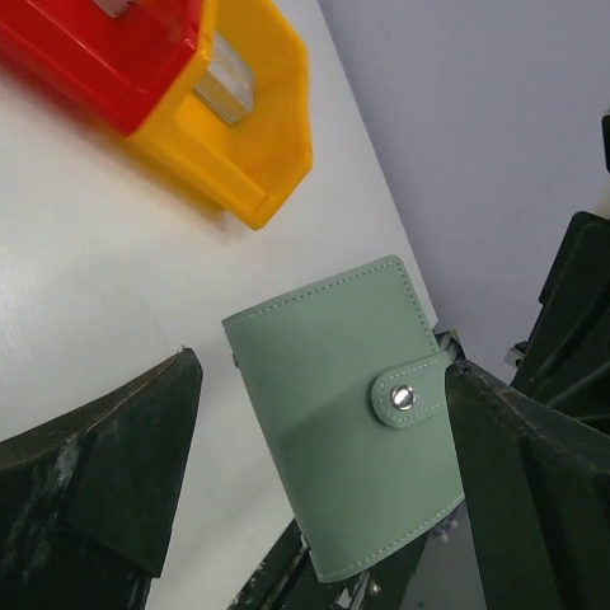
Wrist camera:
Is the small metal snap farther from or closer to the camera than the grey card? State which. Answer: closer
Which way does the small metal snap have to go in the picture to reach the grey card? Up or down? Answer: up
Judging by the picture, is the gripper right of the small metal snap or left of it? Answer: left
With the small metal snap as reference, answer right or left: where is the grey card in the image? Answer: left
